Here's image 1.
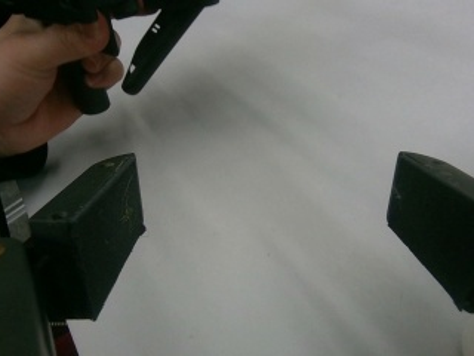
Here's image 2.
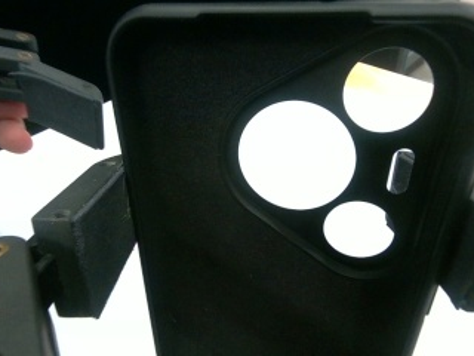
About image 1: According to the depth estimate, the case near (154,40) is 7.8 inches from the camera.
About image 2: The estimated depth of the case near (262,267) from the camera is 3.1 inches.
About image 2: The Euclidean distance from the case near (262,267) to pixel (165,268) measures 1.0 inches.
